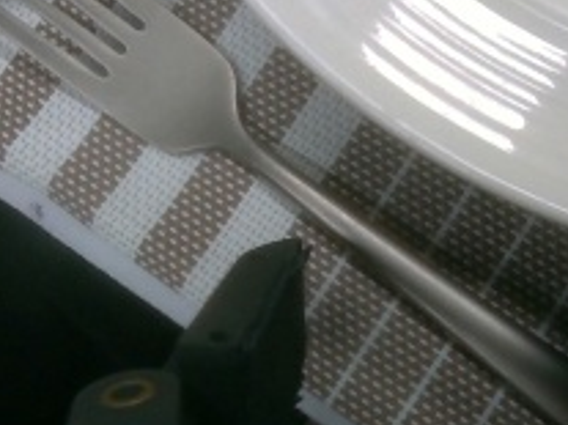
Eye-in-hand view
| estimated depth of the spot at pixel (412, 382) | 4 inches. |
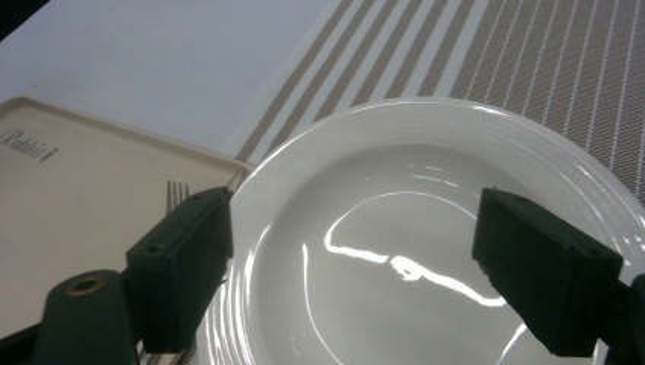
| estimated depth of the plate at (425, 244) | 7 inches. |
